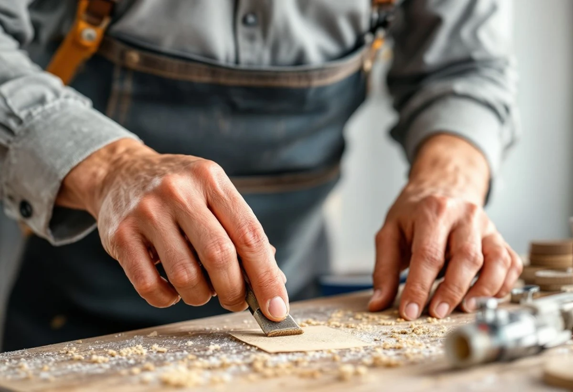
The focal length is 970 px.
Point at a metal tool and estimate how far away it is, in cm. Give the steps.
Pixel: (262, 319)
Edges: (238, 257), (287, 335)
Size in pixels = √((287 − 238)² + (335 − 257)²) = 92 px
True size ≈ 6.3 cm
Depth = focal length × true size / size in pixels = 970 × 6.3 / 92 = 66.4 cm
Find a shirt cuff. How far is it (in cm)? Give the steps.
Pixel: (458, 125)
Edges: (412, 121), (501, 133)
Size in pixels = √((501 − 412)² + (133 − 121)²) = 90 px
True size ≈ 8.4 cm
Depth = focal length × true size / size in pixels = 970 × 8.4 / 90 = 90.5 cm
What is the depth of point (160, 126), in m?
0.891
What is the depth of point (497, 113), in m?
0.947
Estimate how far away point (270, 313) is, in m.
0.657
